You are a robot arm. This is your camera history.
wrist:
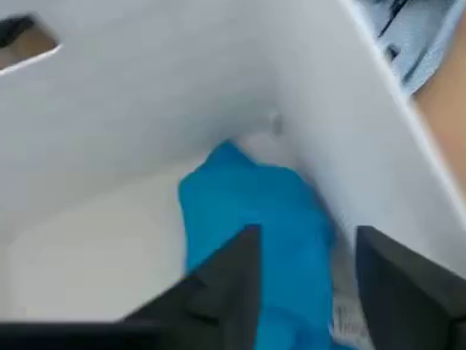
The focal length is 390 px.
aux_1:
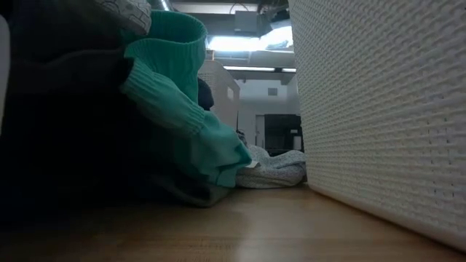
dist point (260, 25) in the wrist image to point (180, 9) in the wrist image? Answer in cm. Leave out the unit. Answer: 4.8
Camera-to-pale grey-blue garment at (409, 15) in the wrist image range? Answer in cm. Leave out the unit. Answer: 31.5
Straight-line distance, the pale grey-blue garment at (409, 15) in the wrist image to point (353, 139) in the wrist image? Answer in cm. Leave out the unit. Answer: 22.0
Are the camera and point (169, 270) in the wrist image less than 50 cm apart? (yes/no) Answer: Yes.
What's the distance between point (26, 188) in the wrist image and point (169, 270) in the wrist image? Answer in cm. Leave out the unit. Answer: 12.3
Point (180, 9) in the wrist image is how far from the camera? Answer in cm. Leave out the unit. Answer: 20.4
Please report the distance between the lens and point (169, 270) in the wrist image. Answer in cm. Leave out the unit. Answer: 32.0
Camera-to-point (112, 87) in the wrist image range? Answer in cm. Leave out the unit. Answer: 23.9
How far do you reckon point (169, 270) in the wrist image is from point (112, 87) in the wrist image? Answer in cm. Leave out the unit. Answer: 15.3
